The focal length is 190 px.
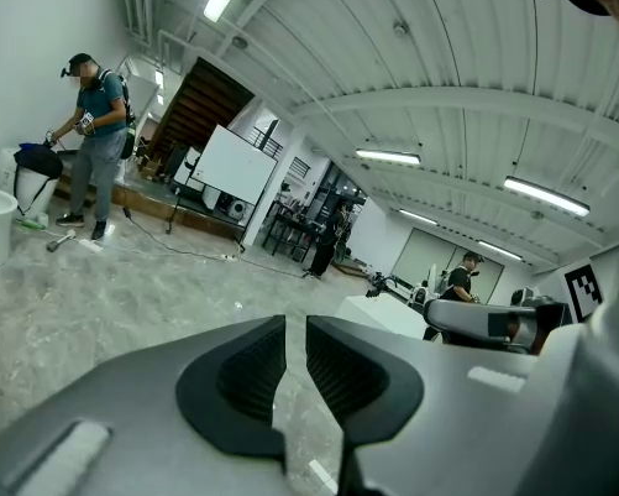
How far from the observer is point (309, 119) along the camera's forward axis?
127.36 inches

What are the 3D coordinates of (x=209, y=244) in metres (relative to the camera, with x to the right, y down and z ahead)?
(-1.541, -0.037, 2.647)

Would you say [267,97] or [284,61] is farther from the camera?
[267,97]

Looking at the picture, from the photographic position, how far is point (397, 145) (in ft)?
9.172

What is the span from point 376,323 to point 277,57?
3363mm

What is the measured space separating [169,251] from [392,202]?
5544mm

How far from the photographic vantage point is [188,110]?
291.2cm

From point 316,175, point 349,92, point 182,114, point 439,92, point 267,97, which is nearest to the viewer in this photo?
point 439,92

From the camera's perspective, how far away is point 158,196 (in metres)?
2.462

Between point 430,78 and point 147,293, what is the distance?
3284 millimetres

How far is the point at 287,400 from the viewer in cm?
102.0

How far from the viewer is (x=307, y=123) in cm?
327.2

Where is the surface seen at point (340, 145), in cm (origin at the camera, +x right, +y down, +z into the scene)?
(74.0, -233.9, 388.5)

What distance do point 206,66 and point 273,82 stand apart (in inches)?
49.76

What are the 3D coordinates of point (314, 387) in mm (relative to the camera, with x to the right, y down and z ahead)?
(50, 1025, 1217)

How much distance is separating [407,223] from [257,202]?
4.672m

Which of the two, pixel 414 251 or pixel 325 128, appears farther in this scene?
pixel 414 251

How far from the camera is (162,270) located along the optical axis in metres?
1.475

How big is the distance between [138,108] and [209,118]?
163.2 centimetres

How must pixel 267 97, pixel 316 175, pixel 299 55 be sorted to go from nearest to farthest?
pixel 299 55, pixel 267 97, pixel 316 175

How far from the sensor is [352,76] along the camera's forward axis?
5.749 feet

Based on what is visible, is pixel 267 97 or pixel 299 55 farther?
pixel 267 97

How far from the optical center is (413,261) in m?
5.774
